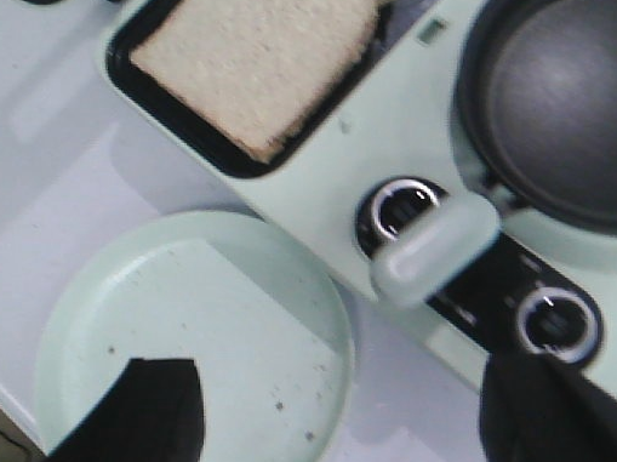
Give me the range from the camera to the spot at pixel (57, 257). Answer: 0.370 meters
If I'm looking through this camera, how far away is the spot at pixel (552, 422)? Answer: 0.086 meters
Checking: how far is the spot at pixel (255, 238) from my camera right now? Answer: 0.339 meters
